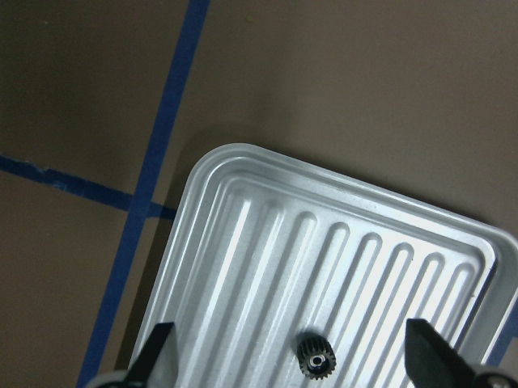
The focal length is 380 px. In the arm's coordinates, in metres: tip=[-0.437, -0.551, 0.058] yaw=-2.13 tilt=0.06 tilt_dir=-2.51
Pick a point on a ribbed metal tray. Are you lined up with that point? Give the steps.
Ribbed metal tray: pixel (286, 246)
Spot straight below the gripper: (275, 280)
Gap right in the picture ≈ 0.007 m
Gap up in the picture ≈ 0.021 m
Picture right, in the arm's axes = (cos(yaw), sin(yaw)) = (cos(-2.13), sin(-2.13)) = (-0.531, -0.848)
Picture up, in the arm's axes = (-sin(yaw), cos(yaw)) = (0.848, -0.531)
Move = gap right × picture right + gap up × picture up = 0.007 × (-0.531, -0.848) + 0.021 × (0.848, -0.531) = (0.014, -0.017) m
Target = tip + move = (-0.437, -0.551) + (0.014, -0.017) = (-0.423, -0.568) m
Length of the move = √(0.014² + (-0.017)²) = 0.022 m
Lined up (within 0.02 m)? 0.022 ≥ 0.02, so no
